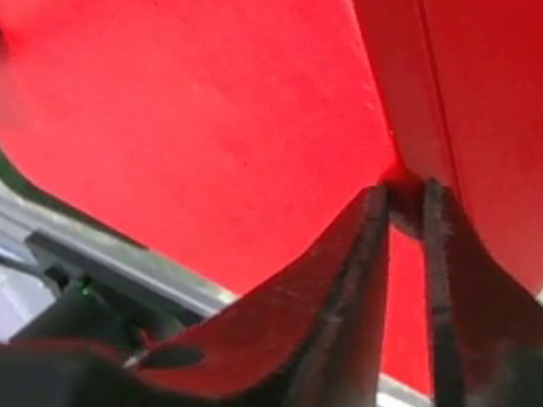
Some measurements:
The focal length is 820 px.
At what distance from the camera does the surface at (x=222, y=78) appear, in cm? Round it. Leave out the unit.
16
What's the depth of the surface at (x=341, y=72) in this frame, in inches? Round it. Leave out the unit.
5
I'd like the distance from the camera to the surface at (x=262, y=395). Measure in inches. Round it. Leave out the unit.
3
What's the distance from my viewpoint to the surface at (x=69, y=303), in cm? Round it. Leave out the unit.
58
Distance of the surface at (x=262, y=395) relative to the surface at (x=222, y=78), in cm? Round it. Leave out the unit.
9
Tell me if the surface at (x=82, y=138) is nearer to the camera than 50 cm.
Yes.
